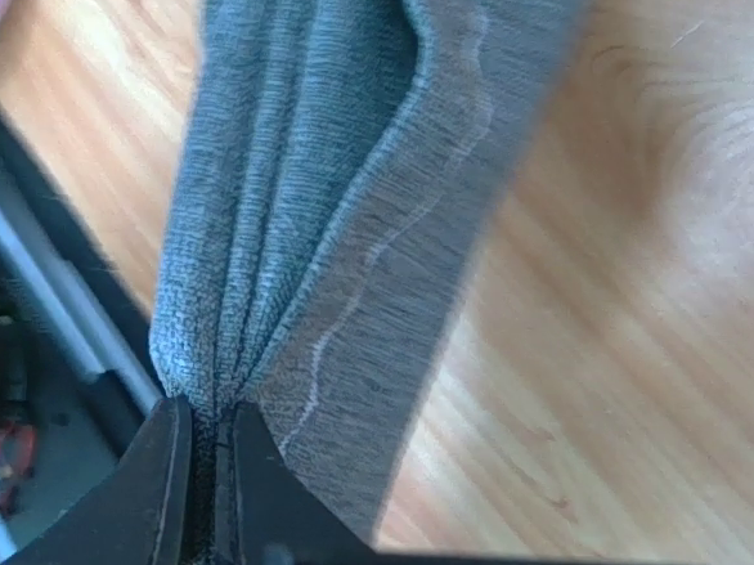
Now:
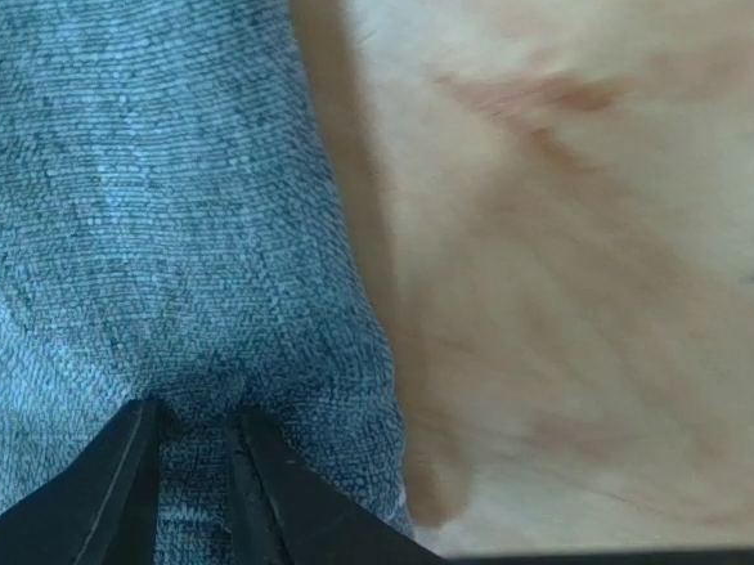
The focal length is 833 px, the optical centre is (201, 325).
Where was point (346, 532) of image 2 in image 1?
on the gripper
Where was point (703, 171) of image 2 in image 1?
out of view
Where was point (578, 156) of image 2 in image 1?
out of view
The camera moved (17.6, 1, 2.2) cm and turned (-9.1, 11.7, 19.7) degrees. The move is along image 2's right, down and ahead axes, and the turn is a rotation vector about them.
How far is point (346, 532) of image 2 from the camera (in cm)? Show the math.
In image 1: it moves with the camera, so can't triangulate
Estimated depth ≈ 8.7 cm
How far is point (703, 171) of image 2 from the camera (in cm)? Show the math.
In image 1: out of view, so can't triangulate
Estimated depth ≈ 10.6 cm
